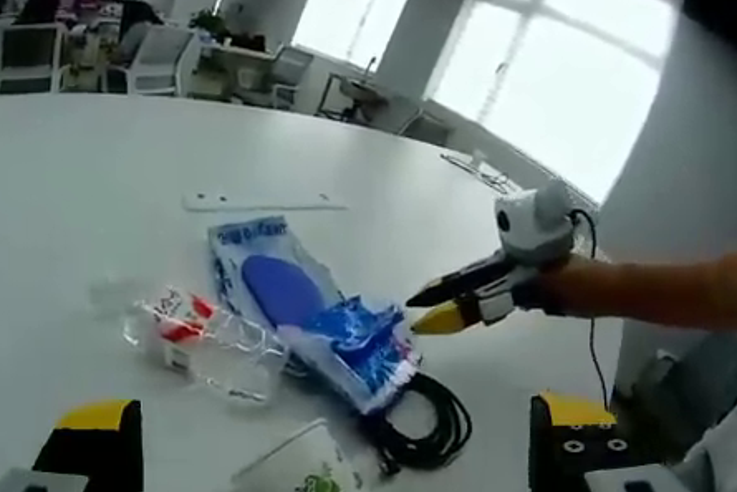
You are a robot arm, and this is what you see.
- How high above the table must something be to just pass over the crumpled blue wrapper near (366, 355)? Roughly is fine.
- approximately 7 centimeters
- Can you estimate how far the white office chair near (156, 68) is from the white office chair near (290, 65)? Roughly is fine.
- approximately 133 centimeters
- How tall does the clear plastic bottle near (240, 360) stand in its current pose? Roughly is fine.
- approximately 6 centimeters
